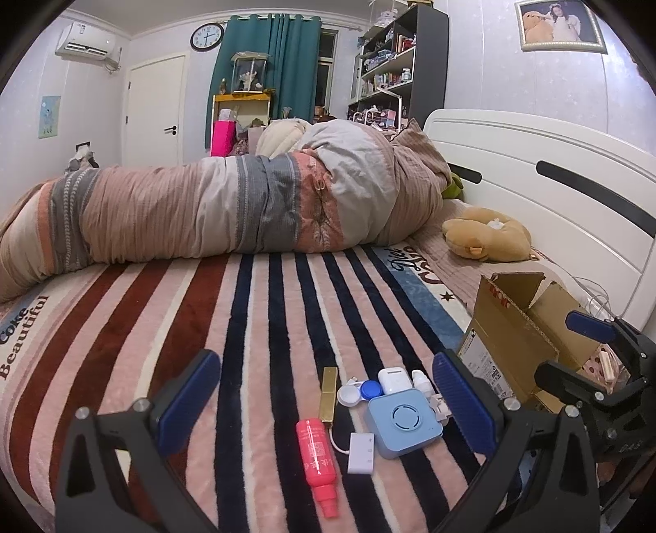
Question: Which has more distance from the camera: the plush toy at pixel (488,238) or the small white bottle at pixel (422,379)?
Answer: the plush toy

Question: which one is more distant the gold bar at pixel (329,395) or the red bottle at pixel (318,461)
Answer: the gold bar

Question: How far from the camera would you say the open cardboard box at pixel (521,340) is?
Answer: 20.7cm

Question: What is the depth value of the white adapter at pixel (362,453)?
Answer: 22.6cm

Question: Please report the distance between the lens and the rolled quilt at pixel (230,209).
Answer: 52.0cm

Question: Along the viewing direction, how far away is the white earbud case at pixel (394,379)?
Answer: 32.1cm

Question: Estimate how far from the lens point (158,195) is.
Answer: 44.7cm

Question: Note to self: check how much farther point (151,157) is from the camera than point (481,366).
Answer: 200.9cm

